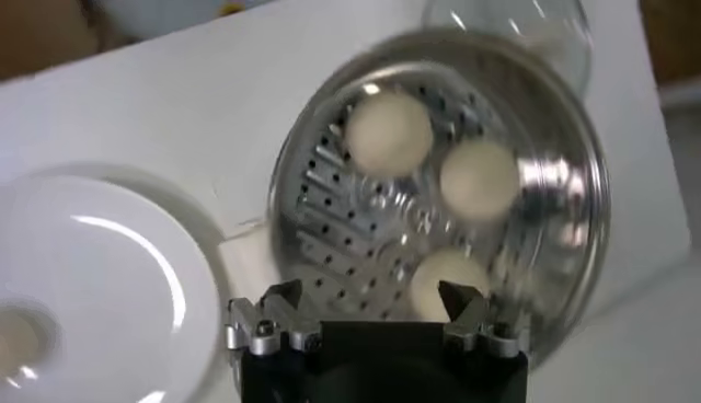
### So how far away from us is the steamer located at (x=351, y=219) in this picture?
Around 33.7 centimeters

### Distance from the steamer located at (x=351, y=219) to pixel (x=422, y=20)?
Around 33.1 centimeters

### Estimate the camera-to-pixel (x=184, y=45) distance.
Around 42.8 centimeters

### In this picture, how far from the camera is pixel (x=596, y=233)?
Around 32.9 centimeters

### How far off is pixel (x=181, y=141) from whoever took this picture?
Around 43.3 centimeters

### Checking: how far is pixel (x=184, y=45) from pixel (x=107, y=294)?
Around 30.5 centimeters

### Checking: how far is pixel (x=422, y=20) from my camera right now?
Around 50.1 centimeters

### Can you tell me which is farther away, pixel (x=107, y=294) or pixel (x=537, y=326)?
Pixel (x=107, y=294)

